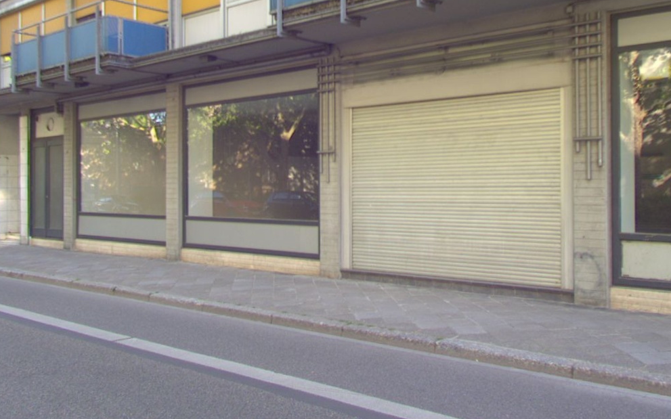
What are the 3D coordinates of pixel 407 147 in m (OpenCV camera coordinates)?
(1.04, -0.87, 9.76)

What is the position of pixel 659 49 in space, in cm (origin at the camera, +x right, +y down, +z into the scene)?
(374, -180, 791)

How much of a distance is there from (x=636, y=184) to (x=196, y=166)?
318 inches

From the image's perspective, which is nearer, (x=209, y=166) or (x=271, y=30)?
(x=271, y=30)

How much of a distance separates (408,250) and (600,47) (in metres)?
3.67

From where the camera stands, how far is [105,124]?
15.8 metres

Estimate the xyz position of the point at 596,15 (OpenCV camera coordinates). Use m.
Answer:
(3.05, -2.21, 7.96)

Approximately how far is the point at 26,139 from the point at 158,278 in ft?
26.2

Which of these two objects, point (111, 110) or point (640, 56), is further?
point (111, 110)

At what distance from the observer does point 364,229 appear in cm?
1027

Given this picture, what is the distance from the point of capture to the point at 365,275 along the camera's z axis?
403 inches

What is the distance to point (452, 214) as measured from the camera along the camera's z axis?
9.29m

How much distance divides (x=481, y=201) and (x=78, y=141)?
33.8ft

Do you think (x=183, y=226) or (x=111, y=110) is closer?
(x=183, y=226)

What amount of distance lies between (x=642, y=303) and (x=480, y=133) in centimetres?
280

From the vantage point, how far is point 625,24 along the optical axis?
7.83 m

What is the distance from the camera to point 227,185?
19.2m

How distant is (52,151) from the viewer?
52.8 feet

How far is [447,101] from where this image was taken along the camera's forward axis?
9324mm

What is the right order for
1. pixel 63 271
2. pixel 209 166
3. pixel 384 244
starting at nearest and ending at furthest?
pixel 384 244, pixel 63 271, pixel 209 166

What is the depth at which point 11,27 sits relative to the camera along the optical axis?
57.4 ft

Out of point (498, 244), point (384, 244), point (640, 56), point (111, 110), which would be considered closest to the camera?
point (640, 56)

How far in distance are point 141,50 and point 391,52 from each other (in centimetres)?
528
